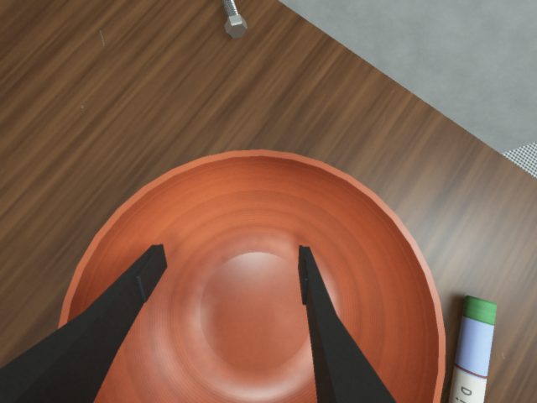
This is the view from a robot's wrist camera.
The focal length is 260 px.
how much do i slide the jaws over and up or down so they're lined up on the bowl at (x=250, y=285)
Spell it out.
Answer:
right by one centimetre and down by three centimetres
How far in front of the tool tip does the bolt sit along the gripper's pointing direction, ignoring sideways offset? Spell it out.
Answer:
nine centimetres
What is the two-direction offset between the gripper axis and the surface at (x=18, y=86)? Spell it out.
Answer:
left by fourteen centimetres and up by seven centimetres
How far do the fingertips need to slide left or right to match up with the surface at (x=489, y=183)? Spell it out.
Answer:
right by sixteen centimetres
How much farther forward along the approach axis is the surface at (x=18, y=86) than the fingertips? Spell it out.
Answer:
seven centimetres
